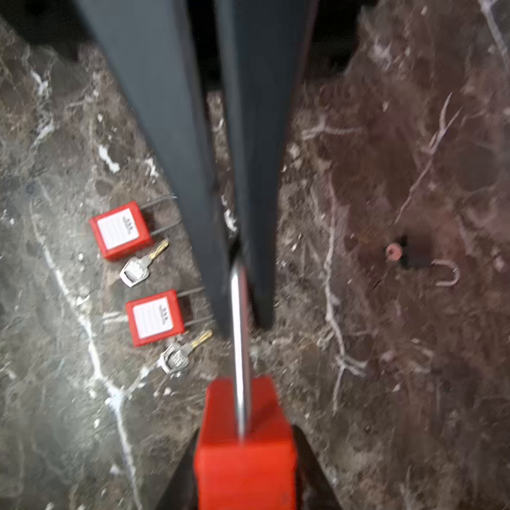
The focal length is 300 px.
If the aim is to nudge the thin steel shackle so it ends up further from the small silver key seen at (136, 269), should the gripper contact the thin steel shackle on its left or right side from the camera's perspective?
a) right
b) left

b

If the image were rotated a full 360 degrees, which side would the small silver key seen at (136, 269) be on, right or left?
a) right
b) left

b

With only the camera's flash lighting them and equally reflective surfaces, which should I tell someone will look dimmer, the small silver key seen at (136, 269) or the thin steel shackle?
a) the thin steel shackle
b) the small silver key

b

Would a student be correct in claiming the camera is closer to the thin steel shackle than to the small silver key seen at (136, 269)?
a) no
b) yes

b

